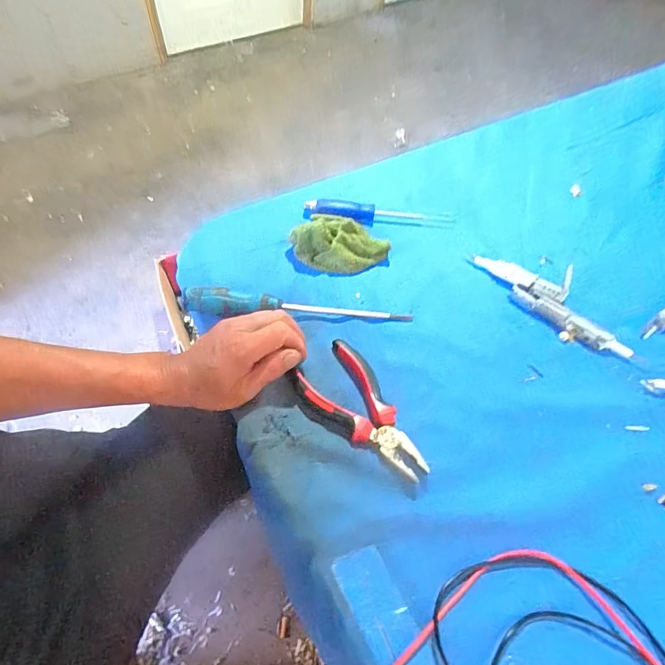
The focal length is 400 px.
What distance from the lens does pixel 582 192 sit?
608 mm

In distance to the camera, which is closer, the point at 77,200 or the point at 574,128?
the point at 574,128

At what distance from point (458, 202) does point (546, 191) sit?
135mm

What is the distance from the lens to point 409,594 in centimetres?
30.9

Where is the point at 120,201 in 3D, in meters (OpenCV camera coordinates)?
(-0.756, -0.460, 1.415)

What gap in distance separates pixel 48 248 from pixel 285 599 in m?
1.279

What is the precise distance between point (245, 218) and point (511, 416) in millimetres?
388

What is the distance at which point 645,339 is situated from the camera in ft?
1.547

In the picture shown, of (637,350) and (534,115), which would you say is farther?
(534,115)

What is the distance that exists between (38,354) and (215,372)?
0.146 metres

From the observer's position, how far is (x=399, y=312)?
1.528 ft

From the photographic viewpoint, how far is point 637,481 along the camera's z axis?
382 mm

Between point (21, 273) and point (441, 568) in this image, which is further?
point (21, 273)

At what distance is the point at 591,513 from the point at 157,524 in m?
0.418

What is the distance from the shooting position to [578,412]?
417mm

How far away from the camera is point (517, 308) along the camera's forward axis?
48.1 centimetres

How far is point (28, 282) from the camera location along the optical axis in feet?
4.127

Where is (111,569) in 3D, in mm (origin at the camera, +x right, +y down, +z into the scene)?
(-223, 240, 366)

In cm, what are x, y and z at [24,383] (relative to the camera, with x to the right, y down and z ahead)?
(-25.2, 4.2, 30.5)

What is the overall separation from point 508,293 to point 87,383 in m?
0.453

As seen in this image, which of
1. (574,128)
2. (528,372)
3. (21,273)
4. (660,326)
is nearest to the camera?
(528,372)

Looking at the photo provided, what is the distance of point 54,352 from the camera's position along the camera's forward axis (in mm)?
329

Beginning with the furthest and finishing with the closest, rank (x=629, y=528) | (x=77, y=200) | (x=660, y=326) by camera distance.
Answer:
(x=77, y=200) > (x=660, y=326) > (x=629, y=528)
